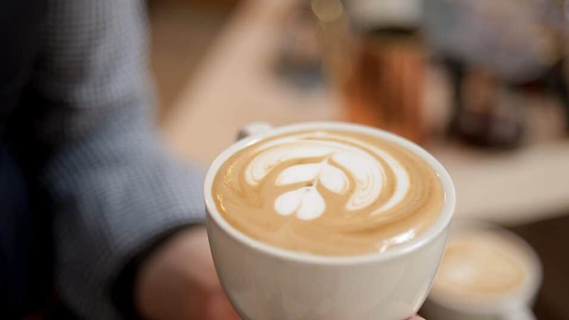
In this picture, how far from the camera is the white ceramic cup at (323,279), in metres? Number only. -> 0.377
how far between the copper colored container at (388,82) and the point at (542,96)
I need it in metres. Number only. -> 0.253
How far off is the copper colored container at (388,82) from whoever took this picture, in metres? Number only. -> 0.843
